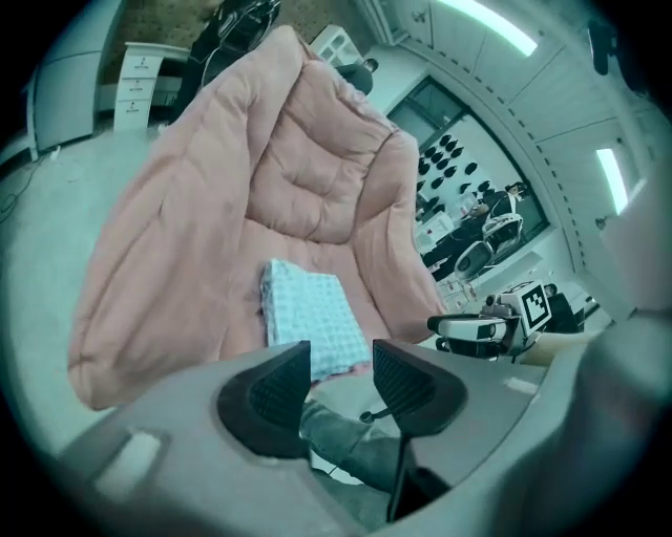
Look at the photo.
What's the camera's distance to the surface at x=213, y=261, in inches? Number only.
5.3
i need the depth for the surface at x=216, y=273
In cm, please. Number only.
14.2
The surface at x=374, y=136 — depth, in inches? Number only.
17.4
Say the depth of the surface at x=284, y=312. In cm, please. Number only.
24.7
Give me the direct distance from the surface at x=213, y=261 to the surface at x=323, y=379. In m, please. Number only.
0.293
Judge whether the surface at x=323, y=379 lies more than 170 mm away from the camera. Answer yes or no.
yes
